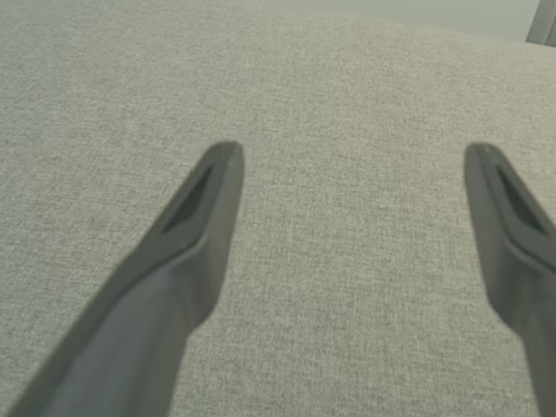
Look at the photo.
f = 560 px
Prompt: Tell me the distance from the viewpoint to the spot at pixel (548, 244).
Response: Around 0.082 metres

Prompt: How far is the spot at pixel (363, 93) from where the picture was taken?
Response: Around 0.339 metres

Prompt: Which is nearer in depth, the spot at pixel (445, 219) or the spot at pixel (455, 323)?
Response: The spot at pixel (455, 323)

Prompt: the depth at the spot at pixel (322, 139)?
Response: Around 0.300 metres

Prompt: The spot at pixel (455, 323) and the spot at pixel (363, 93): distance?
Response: Around 0.167 metres

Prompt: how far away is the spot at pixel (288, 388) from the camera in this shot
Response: Around 0.203 metres

